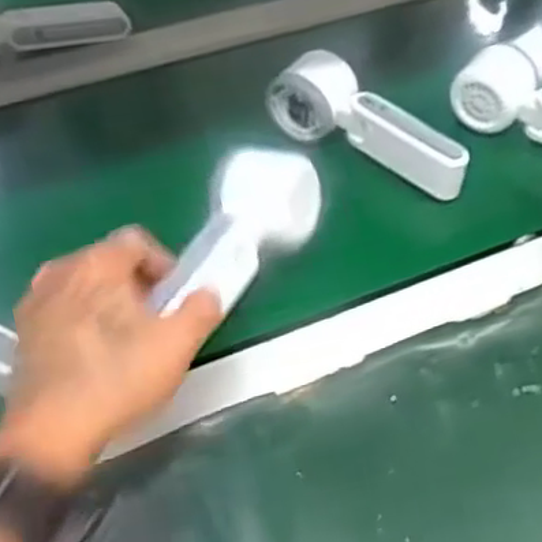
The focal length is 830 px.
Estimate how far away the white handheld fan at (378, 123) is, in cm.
63.8
